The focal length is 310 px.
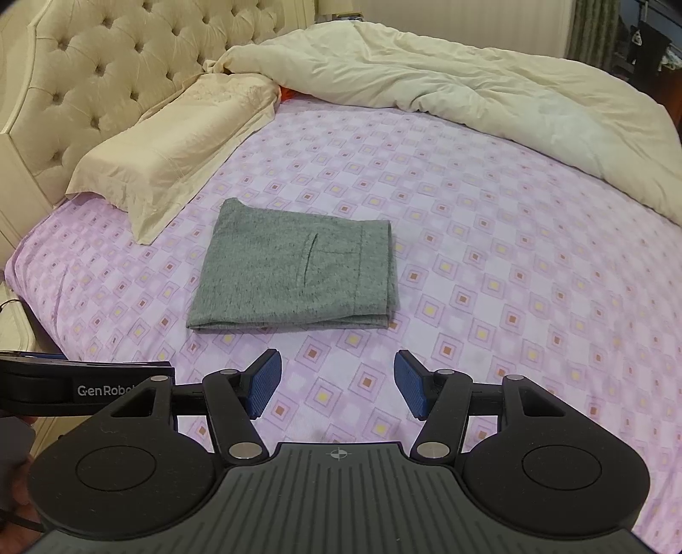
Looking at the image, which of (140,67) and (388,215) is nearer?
(388,215)

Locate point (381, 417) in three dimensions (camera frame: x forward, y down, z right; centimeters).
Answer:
(32.8, 14.7, 4.8)

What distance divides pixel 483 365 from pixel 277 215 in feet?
1.198

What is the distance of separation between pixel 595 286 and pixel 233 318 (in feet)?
1.797

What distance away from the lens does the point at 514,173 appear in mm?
565

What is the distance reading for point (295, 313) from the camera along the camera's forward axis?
364mm

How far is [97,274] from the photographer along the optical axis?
50.0 cm

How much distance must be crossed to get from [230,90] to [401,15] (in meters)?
1.677

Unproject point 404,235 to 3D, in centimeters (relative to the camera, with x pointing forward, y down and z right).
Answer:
(47.9, -7.8, 10.2)

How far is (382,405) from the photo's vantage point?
1.100 ft

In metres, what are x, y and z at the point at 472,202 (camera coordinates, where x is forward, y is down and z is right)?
(0.516, -0.148, 0.240)

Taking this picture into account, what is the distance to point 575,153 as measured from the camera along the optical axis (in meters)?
0.553

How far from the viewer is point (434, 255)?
17.70 inches

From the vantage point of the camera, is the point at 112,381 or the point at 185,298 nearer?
the point at 112,381

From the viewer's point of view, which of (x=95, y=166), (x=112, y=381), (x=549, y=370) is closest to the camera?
(x=112, y=381)

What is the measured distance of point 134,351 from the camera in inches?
15.61

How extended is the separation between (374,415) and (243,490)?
1.015 ft

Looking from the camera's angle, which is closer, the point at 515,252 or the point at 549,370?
the point at 549,370

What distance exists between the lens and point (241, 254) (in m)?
0.445

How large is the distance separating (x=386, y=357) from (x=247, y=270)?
21.6 cm

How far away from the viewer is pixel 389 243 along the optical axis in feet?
1.423

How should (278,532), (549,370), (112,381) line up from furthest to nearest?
(549,370), (112,381), (278,532)

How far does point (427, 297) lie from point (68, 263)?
0.743 meters
